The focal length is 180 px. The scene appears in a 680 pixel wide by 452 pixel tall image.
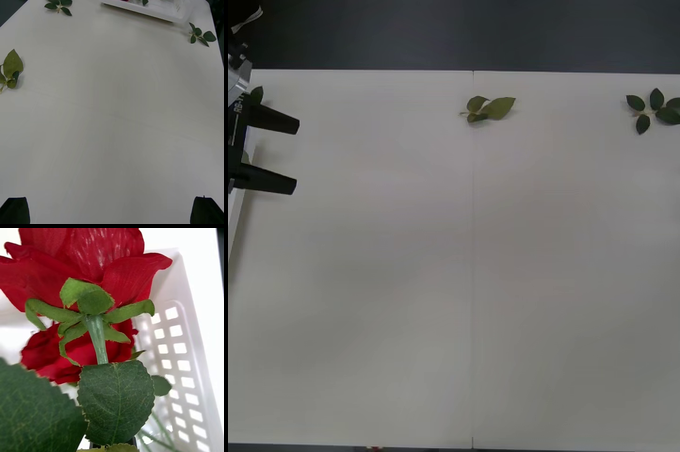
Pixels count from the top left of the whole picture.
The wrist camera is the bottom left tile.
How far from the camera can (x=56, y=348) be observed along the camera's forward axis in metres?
0.221

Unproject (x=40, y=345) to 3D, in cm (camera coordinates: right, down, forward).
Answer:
(-8.7, 0.7, 22.2)

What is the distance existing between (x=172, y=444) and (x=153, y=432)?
0.144 feet

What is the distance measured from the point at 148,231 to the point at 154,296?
0.135 metres

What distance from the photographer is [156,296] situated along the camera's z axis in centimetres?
27.8

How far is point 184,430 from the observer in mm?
291

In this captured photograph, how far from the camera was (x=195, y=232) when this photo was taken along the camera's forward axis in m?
0.357

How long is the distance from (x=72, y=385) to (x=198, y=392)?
0.582 feet

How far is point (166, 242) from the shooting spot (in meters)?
0.336

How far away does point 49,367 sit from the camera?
0.689 feet

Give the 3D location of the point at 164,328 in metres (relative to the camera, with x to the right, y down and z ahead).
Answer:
(0.081, -0.018, 0.287)

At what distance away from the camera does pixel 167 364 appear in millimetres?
295

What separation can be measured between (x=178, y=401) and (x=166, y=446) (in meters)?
0.091

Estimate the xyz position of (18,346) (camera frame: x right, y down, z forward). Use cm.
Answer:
(-13.1, 0.9, 25.5)

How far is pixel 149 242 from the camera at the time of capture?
1.076 feet

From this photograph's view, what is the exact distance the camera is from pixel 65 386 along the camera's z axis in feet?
0.859

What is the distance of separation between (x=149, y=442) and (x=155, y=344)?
0.544ft
